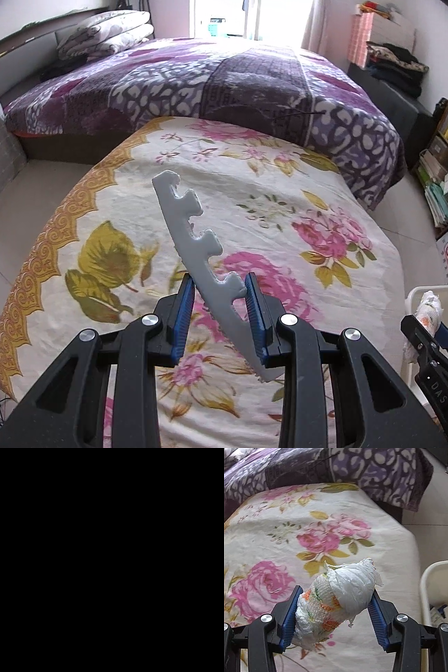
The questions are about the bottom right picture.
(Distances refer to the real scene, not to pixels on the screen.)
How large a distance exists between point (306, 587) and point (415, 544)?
199mm

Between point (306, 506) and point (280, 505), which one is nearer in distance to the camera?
point (306, 506)

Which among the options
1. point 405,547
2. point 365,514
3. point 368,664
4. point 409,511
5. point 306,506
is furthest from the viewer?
point 409,511

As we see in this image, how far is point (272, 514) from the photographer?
36.4cm

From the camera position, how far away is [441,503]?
63.4cm

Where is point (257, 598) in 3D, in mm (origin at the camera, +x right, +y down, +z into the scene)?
(-141, 70, 244)

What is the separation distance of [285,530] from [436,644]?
332 mm

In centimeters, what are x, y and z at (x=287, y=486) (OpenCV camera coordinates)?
(-16.8, -25.5, 47.2)

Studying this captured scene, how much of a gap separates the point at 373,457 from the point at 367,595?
44.0cm

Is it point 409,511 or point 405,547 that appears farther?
point 409,511

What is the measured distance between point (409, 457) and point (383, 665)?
50.9 cm

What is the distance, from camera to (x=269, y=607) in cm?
22.9

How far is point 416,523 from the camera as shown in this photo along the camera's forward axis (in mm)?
594

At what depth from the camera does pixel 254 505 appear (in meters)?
0.440

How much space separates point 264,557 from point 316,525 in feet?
0.425

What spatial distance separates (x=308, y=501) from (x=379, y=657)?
36.6 centimetres

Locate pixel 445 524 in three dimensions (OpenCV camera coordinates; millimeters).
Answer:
(495, -153, 554)

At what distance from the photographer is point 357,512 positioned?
0.321 metres

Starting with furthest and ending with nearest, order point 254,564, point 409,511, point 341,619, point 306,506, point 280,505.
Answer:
1. point 409,511
2. point 280,505
3. point 306,506
4. point 254,564
5. point 341,619

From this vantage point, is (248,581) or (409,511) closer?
(248,581)

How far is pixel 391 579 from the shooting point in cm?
21.2

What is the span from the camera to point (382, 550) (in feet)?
0.797

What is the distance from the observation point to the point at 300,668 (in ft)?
0.543
